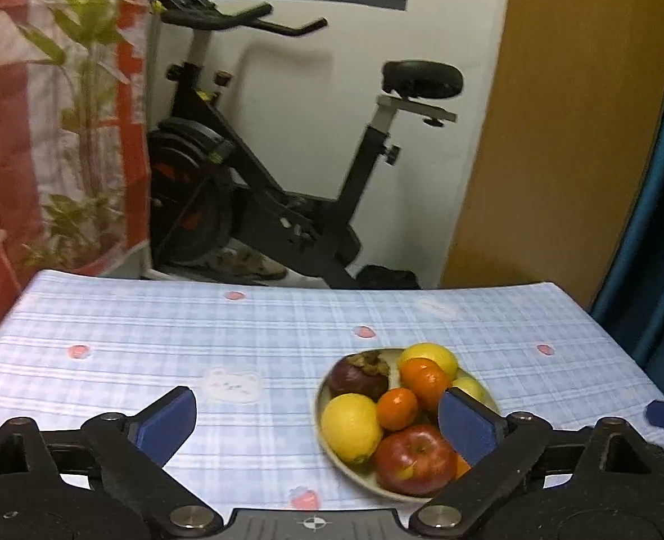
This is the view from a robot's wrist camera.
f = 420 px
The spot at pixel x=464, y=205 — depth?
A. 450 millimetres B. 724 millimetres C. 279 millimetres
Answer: B. 724 millimetres
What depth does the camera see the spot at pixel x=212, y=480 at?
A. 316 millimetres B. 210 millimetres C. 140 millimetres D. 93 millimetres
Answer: A. 316 millimetres
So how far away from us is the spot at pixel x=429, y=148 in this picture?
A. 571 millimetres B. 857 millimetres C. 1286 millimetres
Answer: C. 1286 millimetres
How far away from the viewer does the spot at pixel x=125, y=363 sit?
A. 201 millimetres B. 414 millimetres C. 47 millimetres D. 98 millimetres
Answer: B. 414 millimetres
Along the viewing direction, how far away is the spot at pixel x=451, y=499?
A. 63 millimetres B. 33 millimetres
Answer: A. 63 millimetres
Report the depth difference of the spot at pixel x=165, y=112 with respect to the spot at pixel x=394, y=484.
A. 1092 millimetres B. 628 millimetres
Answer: A. 1092 millimetres
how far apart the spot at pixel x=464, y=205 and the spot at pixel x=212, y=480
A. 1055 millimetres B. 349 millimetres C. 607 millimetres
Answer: C. 607 millimetres
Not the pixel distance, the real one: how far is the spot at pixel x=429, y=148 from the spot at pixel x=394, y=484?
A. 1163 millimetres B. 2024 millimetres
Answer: A. 1163 millimetres
